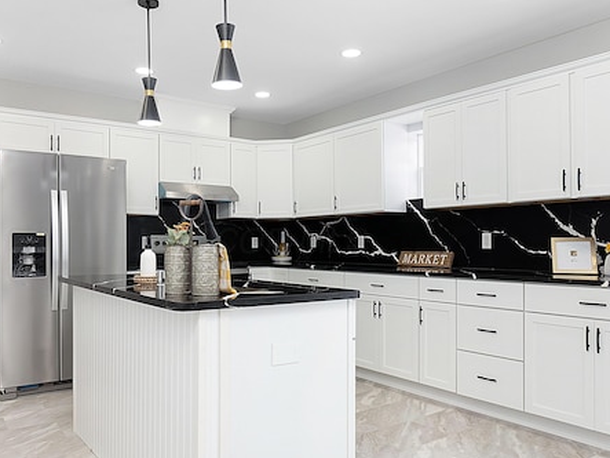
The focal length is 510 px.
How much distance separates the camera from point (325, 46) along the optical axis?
3913 mm

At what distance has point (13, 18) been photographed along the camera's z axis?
10.8ft

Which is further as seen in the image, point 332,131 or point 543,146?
point 332,131

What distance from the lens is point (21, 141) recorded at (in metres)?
4.16

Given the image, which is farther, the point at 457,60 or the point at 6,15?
the point at 457,60

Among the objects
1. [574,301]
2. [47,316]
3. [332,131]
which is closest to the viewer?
[574,301]

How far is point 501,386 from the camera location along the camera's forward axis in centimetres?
334

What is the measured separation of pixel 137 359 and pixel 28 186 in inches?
92.9

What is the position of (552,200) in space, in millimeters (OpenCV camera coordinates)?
(1641, -185, 3488)

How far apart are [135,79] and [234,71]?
265 cm

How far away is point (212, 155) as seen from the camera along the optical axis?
5.30 metres

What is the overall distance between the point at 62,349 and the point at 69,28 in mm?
2434

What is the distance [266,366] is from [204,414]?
0.30 m

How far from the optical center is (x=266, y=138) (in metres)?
6.25

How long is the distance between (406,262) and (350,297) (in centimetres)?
255

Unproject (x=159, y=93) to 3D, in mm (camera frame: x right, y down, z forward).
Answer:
(-1430, -1324, 4958)

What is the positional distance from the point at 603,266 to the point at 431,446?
162 cm

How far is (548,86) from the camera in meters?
3.45

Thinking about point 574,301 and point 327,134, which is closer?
point 574,301

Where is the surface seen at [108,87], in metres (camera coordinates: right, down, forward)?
(-1.84, -1.32, 4.72)

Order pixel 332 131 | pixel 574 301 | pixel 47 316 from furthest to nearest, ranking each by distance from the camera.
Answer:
pixel 332 131
pixel 47 316
pixel 574 301

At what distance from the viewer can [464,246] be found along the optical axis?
14.1 feet

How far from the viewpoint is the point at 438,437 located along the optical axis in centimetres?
307
